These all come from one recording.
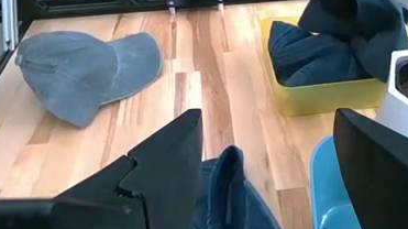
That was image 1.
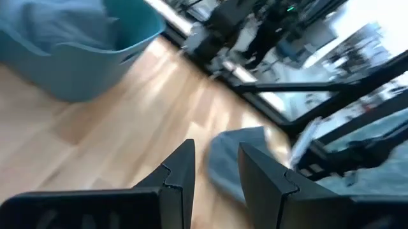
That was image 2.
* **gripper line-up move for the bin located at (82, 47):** Left by 13.7 cm and up by 5.1 cm
